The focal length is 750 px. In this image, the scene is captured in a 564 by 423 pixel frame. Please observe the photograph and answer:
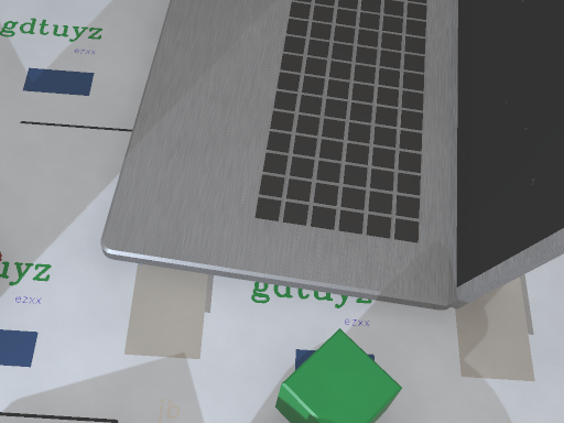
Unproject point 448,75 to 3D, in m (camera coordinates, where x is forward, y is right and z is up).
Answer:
(0.587, 0.130, 0.106)

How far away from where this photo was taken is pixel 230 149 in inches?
21.06

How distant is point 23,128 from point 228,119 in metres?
0.149

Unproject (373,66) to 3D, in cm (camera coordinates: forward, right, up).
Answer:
(58.6, 7.2, 11.3)

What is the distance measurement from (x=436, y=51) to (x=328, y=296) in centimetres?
23.0

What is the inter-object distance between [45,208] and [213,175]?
116mm

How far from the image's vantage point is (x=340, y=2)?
61.6cm

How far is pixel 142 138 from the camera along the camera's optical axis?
1.750 ft

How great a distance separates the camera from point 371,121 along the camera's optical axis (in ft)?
1.831

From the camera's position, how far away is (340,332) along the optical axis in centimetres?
43.4

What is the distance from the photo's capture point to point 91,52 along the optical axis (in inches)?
23.03

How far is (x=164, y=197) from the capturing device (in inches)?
20.09

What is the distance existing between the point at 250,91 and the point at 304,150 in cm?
6.5

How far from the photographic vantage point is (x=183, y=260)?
48.8 centimetres

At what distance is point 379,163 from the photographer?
53.8cm

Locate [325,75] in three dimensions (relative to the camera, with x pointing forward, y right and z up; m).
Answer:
(0.577, 0.033, 0.104)

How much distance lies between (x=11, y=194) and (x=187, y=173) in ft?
0.400
